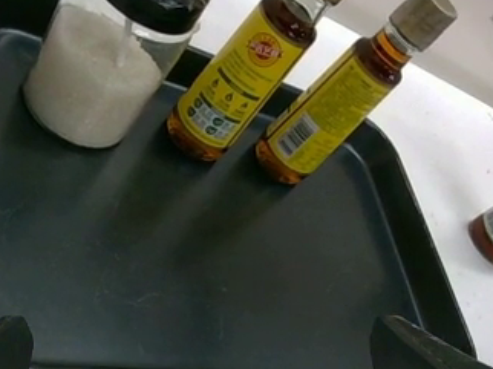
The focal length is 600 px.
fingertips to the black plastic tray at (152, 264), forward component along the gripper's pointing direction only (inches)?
around 4.8 inches
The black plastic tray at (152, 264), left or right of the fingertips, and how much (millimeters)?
left by 30 millimeters
